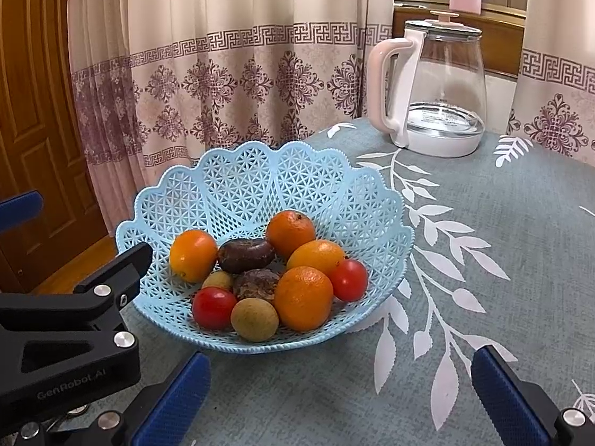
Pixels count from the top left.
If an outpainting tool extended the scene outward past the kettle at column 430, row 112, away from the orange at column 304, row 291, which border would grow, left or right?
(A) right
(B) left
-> (A) right
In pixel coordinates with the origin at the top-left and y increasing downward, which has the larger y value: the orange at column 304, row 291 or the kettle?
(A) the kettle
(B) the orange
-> (B) the orange
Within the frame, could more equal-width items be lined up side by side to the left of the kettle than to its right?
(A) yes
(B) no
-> (A) yes
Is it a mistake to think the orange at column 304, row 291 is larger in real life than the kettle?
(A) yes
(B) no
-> (A) yes
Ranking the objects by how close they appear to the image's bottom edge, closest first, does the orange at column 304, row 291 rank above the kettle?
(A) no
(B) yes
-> (B) yes
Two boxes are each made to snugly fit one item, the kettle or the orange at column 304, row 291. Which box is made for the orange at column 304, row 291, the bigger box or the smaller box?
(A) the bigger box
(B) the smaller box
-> (B) the smaller box
